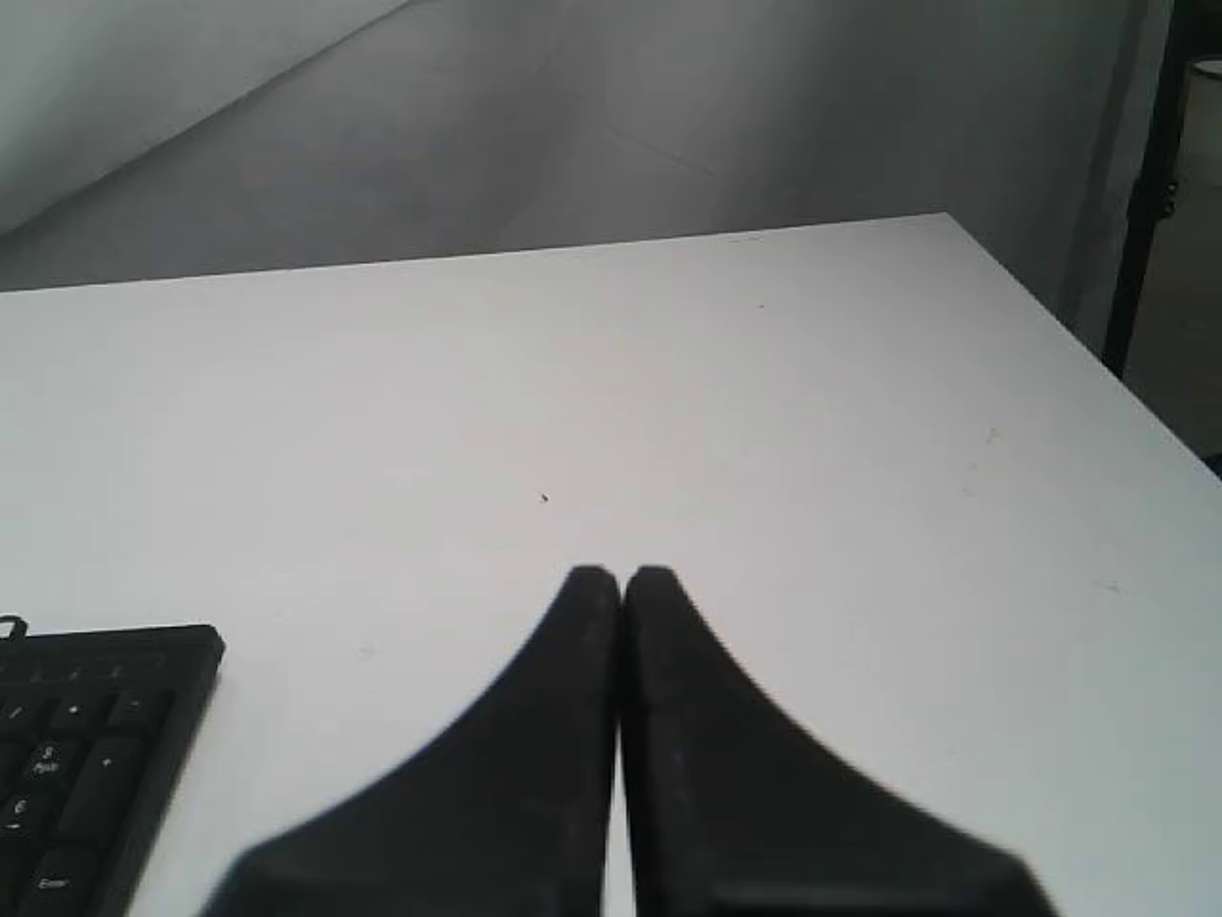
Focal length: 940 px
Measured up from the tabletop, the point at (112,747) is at 0.018 m.
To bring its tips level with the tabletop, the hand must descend 0.170 m.
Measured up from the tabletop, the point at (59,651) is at 0.018 m.
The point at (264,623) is 0.000 m above the tabletop.
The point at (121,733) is 0.018 m above the tabletop.
